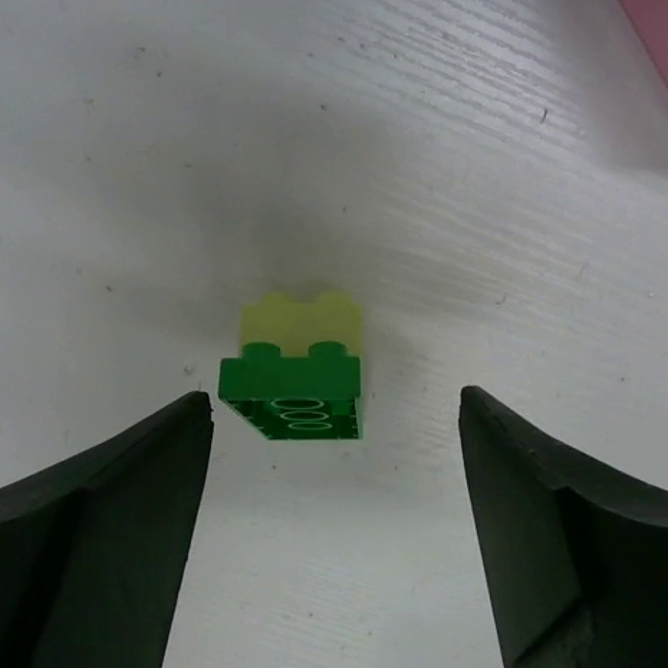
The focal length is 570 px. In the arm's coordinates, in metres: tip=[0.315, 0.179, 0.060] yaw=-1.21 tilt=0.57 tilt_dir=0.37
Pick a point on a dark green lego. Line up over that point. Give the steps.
Dark green lego: at (296, 398)
Spot straight below the gripper: (334, 400)
Offset right in the picture ≈ -0.008 m
Offset up in the picture ≈ 0.007 m
Picture right, in the arm's axes = (cos(yaw), sin(yaw)) = (cos(-1.21), sin(-1.21)) = (0.353, -0.936)
Picture up, in the arm's axes = (-sin(yaw), cos(yaw)) = (0.936, 0.353)
Move = offset right × picture right + offset up × picture up = -0.008 × (0.353, -0.936) + 0.007 × (0.936, 0.353) = (0.004, 0.010) m
New position = tip + move = (0.315, 0.179) + (0.004, 0.010) = (0.319, 0.189) m
Distance to move = √(0.004² + 0.010²) = 0.011 m
Already lined up (within 0.02 m)? 0.011 < 0.02, so yes
